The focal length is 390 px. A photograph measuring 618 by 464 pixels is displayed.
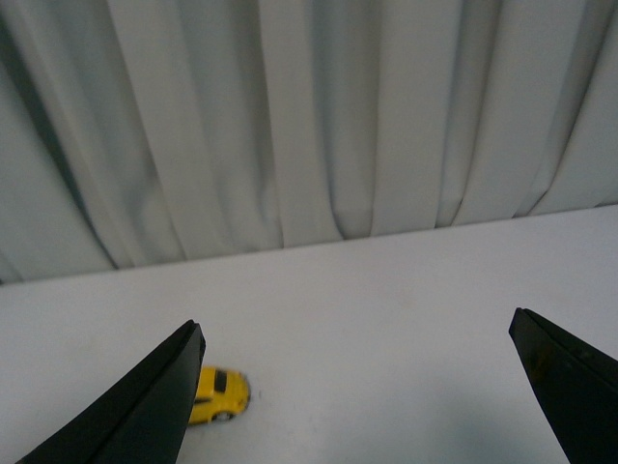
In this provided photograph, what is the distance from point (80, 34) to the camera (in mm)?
392

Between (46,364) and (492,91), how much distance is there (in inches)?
23.61

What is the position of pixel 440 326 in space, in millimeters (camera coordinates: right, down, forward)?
(144, 98, 421)

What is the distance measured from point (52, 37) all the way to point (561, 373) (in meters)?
0.49

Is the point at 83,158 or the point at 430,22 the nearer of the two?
the point at 430,22

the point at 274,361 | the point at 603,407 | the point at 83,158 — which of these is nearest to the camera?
the point at 603,407

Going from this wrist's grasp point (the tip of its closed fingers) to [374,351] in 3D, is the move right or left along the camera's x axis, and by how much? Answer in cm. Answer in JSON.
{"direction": "right", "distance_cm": 5.9}

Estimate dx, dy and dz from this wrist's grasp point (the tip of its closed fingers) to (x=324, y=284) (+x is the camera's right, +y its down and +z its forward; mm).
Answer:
(12, 39, 396)

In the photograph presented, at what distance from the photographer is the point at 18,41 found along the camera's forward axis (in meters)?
0.41

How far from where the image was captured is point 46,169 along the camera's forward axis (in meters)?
0.47

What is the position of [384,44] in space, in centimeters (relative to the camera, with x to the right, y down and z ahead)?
(8.0, -20.3, 40.5)

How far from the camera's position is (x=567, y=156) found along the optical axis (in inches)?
20.94

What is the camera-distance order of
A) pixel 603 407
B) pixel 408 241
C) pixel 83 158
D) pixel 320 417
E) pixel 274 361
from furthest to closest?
pixel 408 241, pixel 83 158, pixel 274 361, pixel 320 417, pixel 603 407

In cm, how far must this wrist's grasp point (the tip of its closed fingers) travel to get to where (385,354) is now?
31.9

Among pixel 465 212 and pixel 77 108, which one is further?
pixel 465 212

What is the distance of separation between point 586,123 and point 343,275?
1.223 ft

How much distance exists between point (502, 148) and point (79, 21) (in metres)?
0.51

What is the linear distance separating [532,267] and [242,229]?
392 mm

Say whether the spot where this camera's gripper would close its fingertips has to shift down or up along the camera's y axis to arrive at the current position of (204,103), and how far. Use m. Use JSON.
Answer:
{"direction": "up", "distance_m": 0.170}

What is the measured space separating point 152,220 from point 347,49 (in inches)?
13.62

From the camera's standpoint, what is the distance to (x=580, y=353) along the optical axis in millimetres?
79

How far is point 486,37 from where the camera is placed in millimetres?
432

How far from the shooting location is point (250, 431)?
33.7 centimetres

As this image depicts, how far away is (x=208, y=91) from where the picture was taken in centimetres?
42.0

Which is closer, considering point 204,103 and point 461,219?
point 204,103

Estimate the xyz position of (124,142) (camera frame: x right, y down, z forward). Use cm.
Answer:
(-22.7, -11.5, 46.9)

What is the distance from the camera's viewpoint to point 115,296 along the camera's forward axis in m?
0.51
